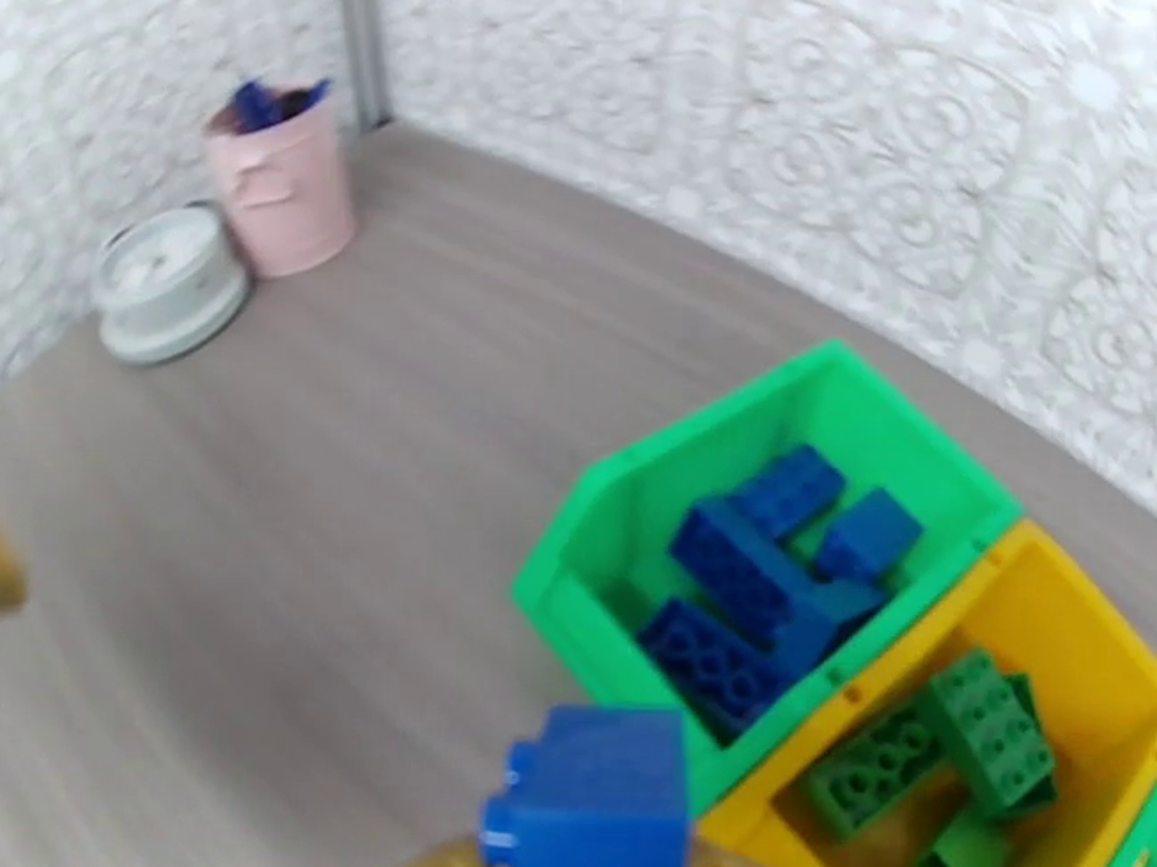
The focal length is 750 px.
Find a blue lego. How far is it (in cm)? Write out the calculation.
Location: (746, 575)
Opposite edges: (711, 595), (764, 536)
Span in the image = √((764 - 711)² + (595 - 536)²) = 79 px
True span ≈ 3.5 cm
Depth = focal length × true span / span in the image = 750 × 3.5 / 79 = 33.2 cm
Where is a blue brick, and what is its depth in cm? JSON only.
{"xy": [865, 541], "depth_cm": 31.4}
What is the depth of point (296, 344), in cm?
43.1
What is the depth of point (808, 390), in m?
0.325
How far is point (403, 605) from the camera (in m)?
0.332
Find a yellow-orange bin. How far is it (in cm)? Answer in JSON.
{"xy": [1028, 605], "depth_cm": 27.6}
